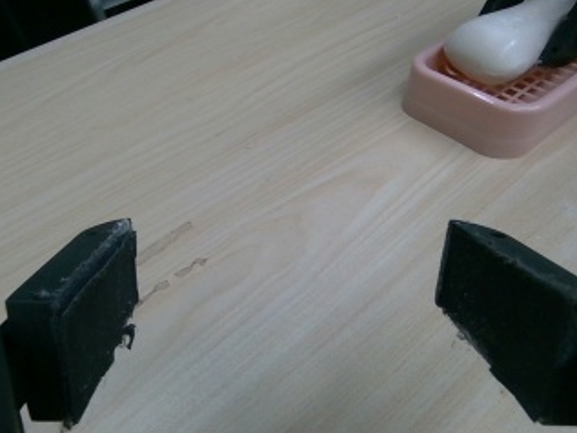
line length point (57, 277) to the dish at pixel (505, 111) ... 0.238 metres
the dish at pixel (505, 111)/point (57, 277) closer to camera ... point (57, 277)
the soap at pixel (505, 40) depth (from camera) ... 0.237 metres
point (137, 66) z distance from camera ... 0.340 metres
